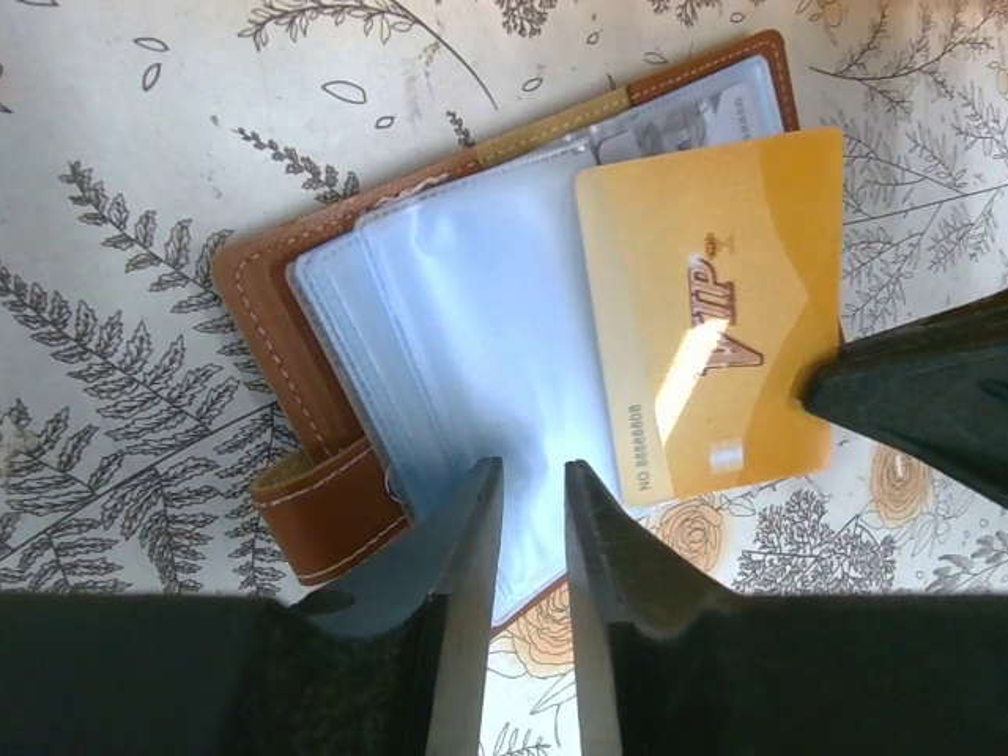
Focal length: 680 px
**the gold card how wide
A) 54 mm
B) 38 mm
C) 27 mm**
A

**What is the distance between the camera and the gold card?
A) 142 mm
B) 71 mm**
A

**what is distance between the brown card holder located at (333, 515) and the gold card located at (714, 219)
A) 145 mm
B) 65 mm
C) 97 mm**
C

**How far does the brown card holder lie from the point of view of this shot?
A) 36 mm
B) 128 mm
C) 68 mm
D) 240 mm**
B

